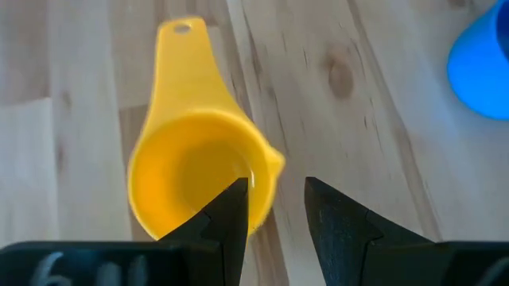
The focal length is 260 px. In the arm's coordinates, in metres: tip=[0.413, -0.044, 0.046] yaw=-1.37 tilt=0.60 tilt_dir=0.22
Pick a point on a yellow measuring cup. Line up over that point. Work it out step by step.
Yellow measuring cup: pixel (191, 175)
Spot straight below the gripper: (278, 192)
Error right in the picture ~ -0.049 m
Error up in the picture ~ 0.013 m
Picture right, in the arm's axes = (cos(yaw), sin(yaw)) = (cos(-1.37), sin(-1.37)) = (0.199, -0.980)
Picture up, in the arm's axes = (-sin(yaw), cos(yaw)) = (0.980, 0.199)
Move = error right * picture right + error up * picture up = -0.049 * (0.199, -0.980) + 0.013 * (0.980, 0.199) = (0.003, 0.051) m
Goal = tip + move = (0.413, -0.044) + (0.003, 0.051) = (0.416, 0.007) m
Distance to move = sqrt(0.003**2 + 0.051**2) = 0.051 m
Lined up before the move (within 0.02 m)? 0.051 >= 0.02, so no
